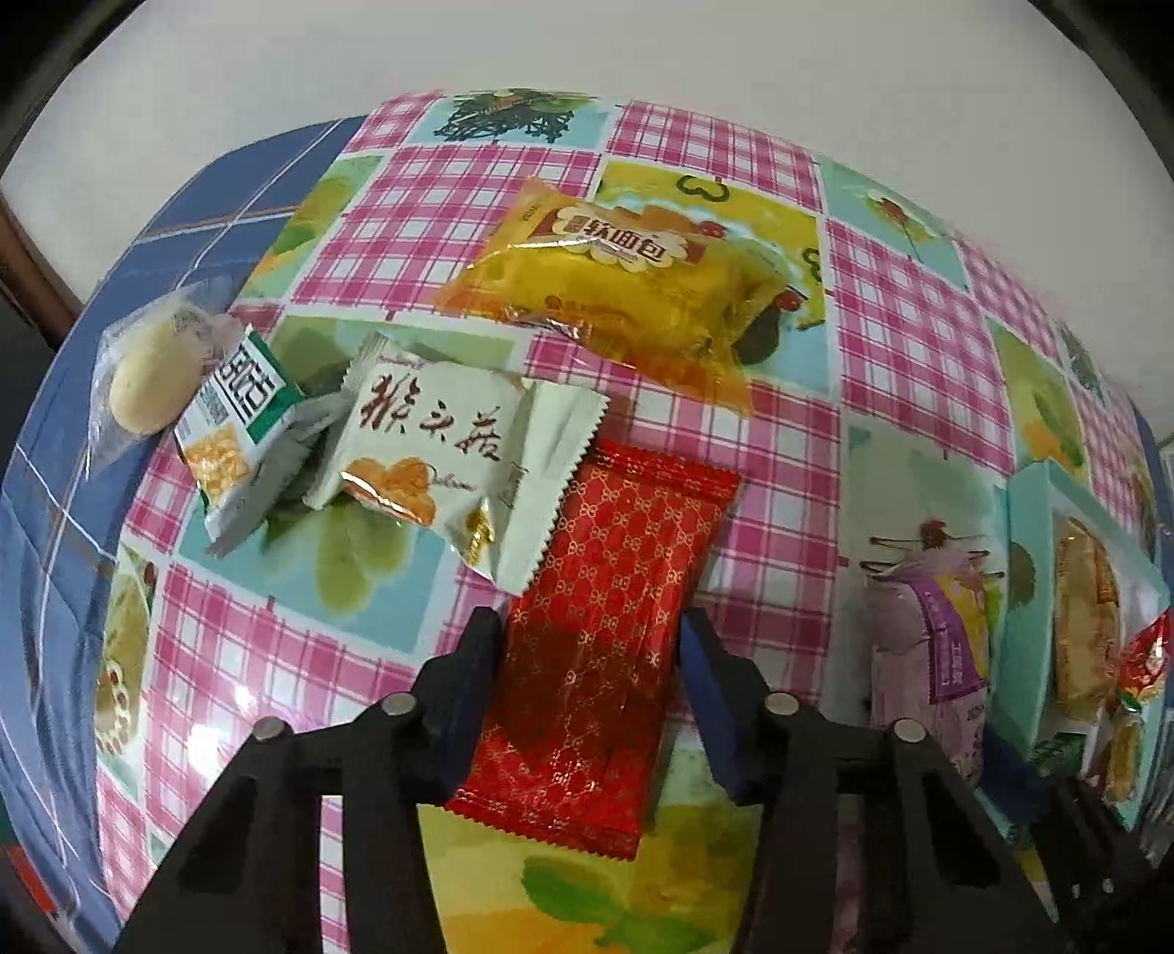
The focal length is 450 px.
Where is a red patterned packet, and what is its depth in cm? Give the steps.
Pixel: (617, 588)
Edge pixels: (508, 620), (671, 666)
Apparent span = √((671 − 508)² + (666 − 620)²) = 169 px
True span ≈ 4.6 cm
Distance = focal length × true span ÷ apparent span = 450 × 4.6 ÷ 169 = 12.2 cm
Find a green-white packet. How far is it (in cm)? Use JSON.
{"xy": [235, 418], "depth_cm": 11.7}
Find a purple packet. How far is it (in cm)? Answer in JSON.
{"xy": [931, 646], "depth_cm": 9.5}
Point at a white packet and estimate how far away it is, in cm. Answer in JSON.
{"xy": [440, 447], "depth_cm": 12.5}
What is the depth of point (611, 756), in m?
0.11
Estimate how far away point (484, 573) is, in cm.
12.1
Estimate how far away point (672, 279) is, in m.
0.12
